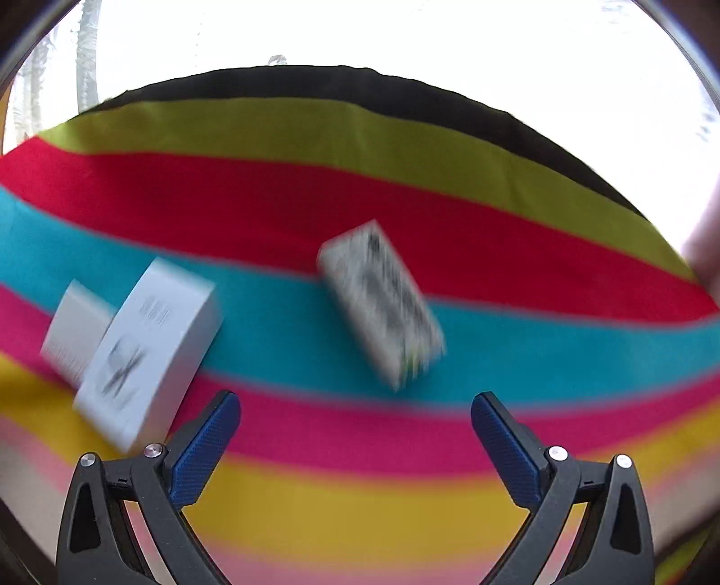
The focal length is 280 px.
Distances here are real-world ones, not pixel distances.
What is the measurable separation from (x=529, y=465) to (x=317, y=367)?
11.7 cm

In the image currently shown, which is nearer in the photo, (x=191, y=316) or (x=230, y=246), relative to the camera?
(x=191, y=316)

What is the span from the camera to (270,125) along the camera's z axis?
16.1 cm

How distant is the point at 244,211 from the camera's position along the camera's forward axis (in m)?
0.17

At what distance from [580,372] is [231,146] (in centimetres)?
31.9

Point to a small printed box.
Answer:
[383,302]

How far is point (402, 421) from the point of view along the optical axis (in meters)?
0.14

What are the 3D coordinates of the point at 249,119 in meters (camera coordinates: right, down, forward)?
(-0.077, -0.135, 0.158)

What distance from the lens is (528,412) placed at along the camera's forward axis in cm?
15.1

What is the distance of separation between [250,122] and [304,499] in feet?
0.78

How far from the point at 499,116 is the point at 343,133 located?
12.9 centimetres

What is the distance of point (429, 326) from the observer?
0.480 feet

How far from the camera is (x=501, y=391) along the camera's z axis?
15.7cm

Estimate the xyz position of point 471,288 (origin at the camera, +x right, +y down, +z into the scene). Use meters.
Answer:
(0.080, -0.012, 0.183)

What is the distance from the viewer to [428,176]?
0.17 m

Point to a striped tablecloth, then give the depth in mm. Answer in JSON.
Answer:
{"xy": [360, 509], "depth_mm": 111}

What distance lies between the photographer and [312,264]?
17.2cm

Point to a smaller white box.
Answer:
(74, 333)

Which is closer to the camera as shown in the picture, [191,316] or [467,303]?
[191,316]
